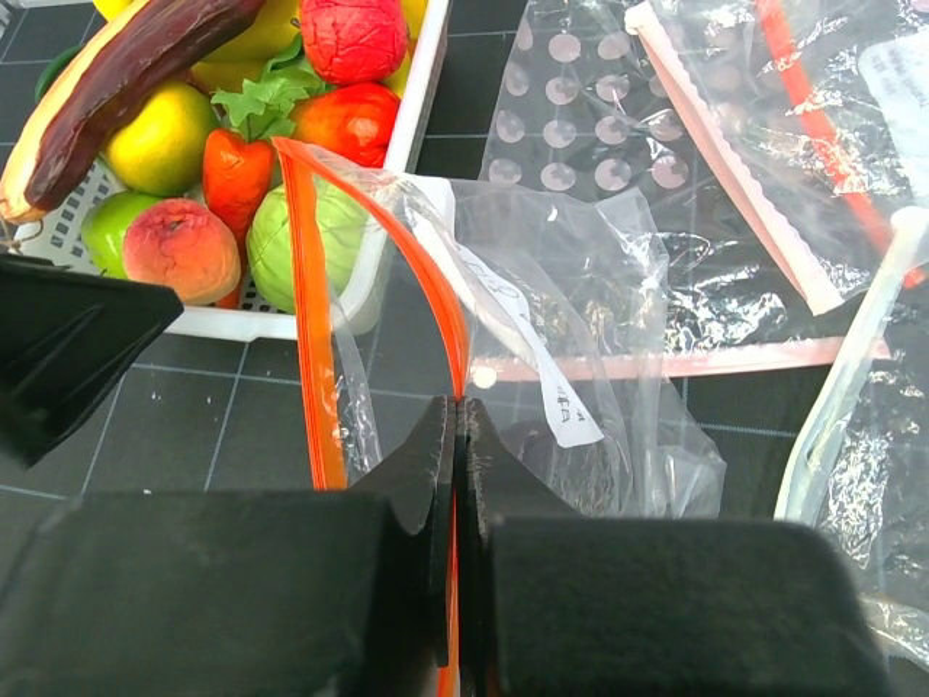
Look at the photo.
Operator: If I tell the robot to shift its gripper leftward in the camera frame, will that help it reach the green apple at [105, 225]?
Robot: yes
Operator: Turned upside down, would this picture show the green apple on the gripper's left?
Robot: no
